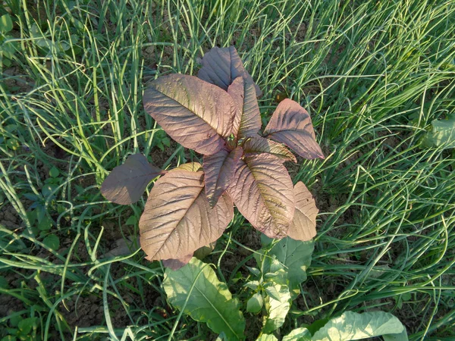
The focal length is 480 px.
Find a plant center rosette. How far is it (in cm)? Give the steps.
Location: (224, 166)
Edge pixels: (146, 257), (284, 99)
Size in pixels = sqrt((284 - 146)**2 + (257 - 99)**2) = 210 px
True size ~ 26.2 cm
Distance = focal length * true size / size in pixels = 480 * 26.2 / 210 = 59.9 cm
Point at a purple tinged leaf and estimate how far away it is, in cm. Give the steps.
Location: (181, 217)
Edge pixels: (144, 250), (225, 195)
Size in pixels = sqrt((225 - 144)**2 + (250 - 195)**2) = 98 px
True size ~ 11.9 cm
Distance = focal length * true size / size in pixels = 480 * 11.9 / 98 = 58.3 cm
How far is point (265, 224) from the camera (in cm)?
58.5
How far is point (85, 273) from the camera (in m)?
0.688
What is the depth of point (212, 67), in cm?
67.0
